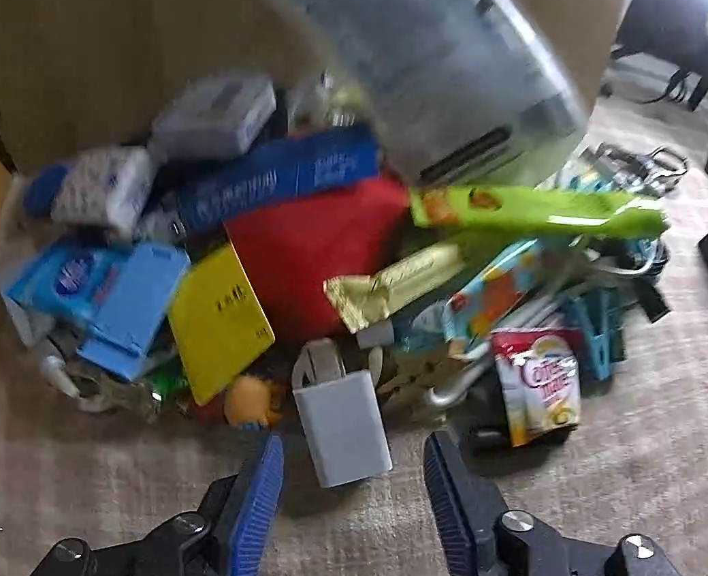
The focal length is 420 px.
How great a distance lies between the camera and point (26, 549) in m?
0.148

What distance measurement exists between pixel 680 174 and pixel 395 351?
12.46 inches

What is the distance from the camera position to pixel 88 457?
0.179 metres

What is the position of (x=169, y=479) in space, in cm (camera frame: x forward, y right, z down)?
(17.8, -9.2, 9.2)

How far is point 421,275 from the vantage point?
7.14 inches

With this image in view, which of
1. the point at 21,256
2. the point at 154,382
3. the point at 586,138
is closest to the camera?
the point at 154,382

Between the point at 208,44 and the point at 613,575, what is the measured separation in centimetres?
33.4

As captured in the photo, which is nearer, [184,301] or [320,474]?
[320,474]

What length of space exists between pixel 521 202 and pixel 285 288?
0.125 m

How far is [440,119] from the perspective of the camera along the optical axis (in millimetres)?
212

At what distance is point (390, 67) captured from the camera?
0.207 m

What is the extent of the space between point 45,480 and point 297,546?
0.487 feet

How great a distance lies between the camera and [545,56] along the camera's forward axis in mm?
197

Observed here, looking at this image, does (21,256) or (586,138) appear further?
(586,138)

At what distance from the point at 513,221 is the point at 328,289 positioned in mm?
95

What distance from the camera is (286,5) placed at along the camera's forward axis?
0.203m

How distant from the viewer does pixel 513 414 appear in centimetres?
17.9

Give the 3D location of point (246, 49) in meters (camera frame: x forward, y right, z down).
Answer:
(0.259, -0.075, -0.172)

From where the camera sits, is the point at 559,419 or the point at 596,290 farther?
the point at 596,290

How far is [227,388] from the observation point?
0.608 ft

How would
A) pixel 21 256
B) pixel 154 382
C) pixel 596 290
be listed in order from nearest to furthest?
pixel 154 382 → pixel 596 290 → pixel 21 256

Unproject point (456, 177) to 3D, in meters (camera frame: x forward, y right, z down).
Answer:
(0.220, 0.055, -0.061)

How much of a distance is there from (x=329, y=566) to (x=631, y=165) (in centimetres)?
37.1
